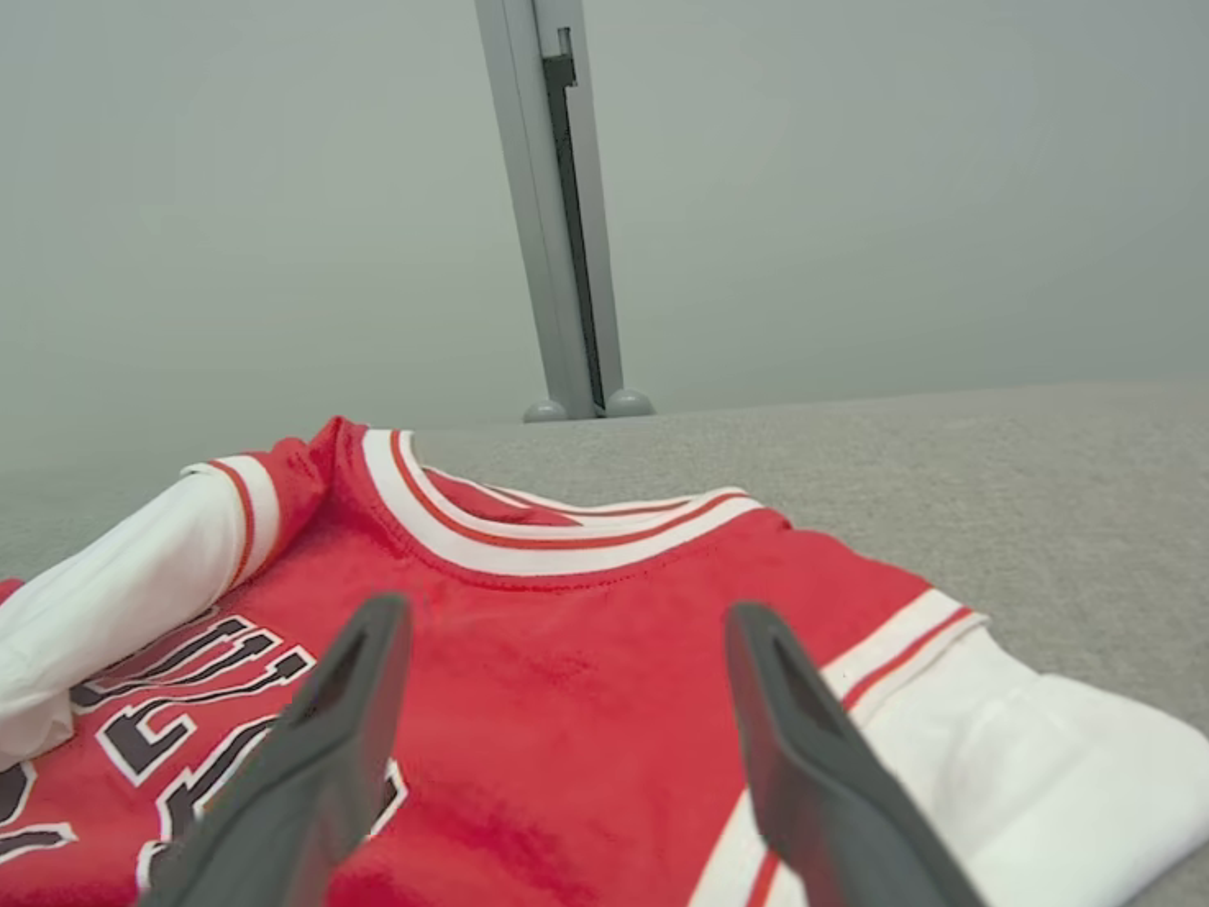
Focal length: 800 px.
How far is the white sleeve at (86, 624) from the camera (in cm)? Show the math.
Physical size: about 3.4 cm
Edges: (40, 575), (118, 658)
Apparent size = sqrt((118 - 40)^2 + (658 - 575)^2) = 114 px
Depth = focal length * physical size / apparent size = 800 * 3.4 / 114 = 23.9 cm
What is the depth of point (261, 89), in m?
0.563
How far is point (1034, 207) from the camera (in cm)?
54.0
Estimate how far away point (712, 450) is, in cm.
32.9
